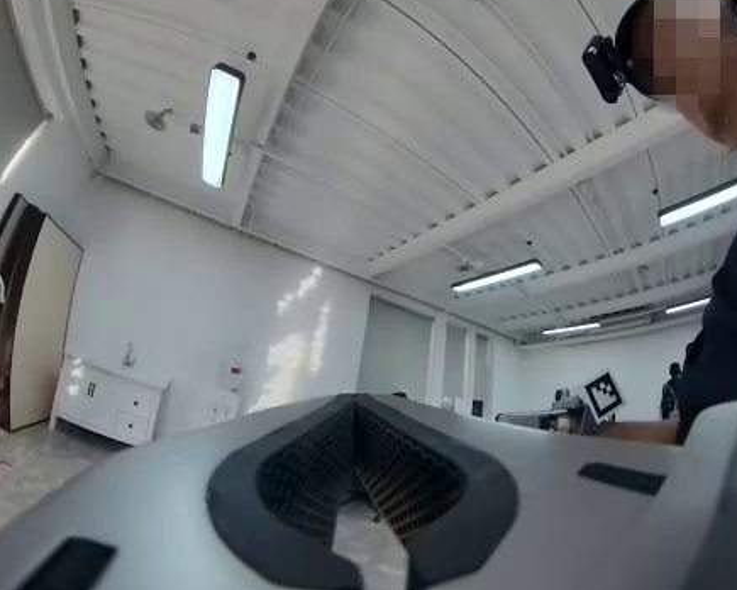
[request] I'm trying to figure out if pixel (546, 414) or pixel (165, 289) is closer to the camera. Which?
Options: pixel (546, 414) | pixel (165, 289)
[reply] pixel (546, 414)
[request] I'm trying to figure out if pixel (244, 70) or pixel (314, 172) is closer to the camera. Which?
Options: pixel (244, 70) | pixel (314, 172)
[reply] pixel (244, 70)
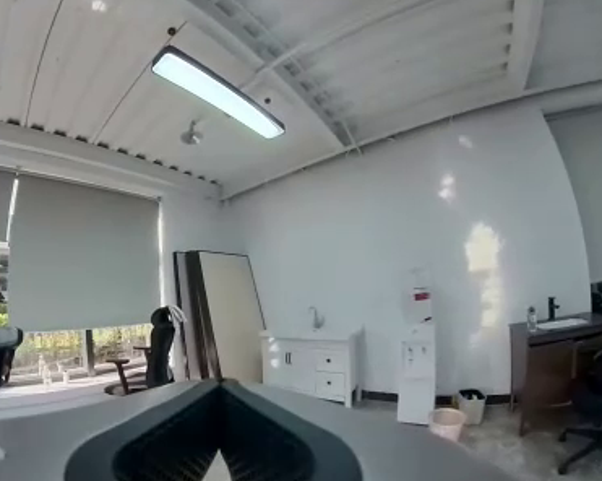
[request] I'm trying to figure out if the cabinet at (315, 366) or pixel (206, 226) is closer to the camera. Which?
Options: pixel (206, 226) | the cabinet at (315, 366)
[reply] the cabinet at (315, 366)
[request] I'm trying to figure out if pixel (120, 368) or pixel (387, 351) is closer to the camera. Which?
Options: pixel (120, 368) | pixel (387, 351)
[reply] pixel (120, 368)
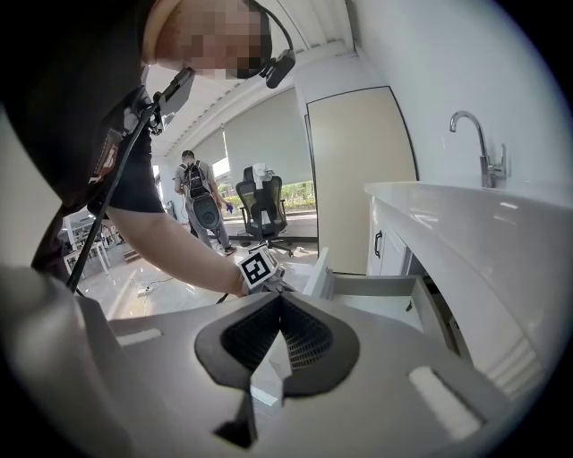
[request] I'm trying to figure out if the office chair at (264, 210) or pixel (332, 193) is closer to the camera. Which?
Options: the office chair at (264, 210) | pixel (332, 193)
[reply] pixel (332, 193)
[request] I'm trying to figure out if pixel (296, 197) or pixel (243, 180) is closer to the camera. Which?
Options: pixel (296, 197) | pixel (243, 180)
[reply] pixel (243, 180)
